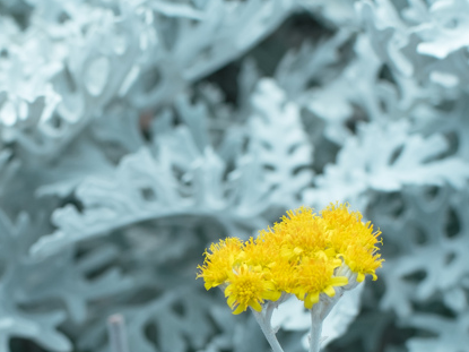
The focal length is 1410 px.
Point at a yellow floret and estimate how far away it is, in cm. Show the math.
Location: (293, 258)
Endpoints: (198, 275), (379, 238)
Apparent span = √((379 − 198)² + (275 − 238)²) = 185 px
Real span ≈ 3.8 cm
Depth = focal length × real span / apparent span = 1410 × 3.8 / 185 = 29.0 cm
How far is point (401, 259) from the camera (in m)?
0.441
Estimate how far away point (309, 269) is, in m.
0.282
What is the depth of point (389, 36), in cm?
40.3
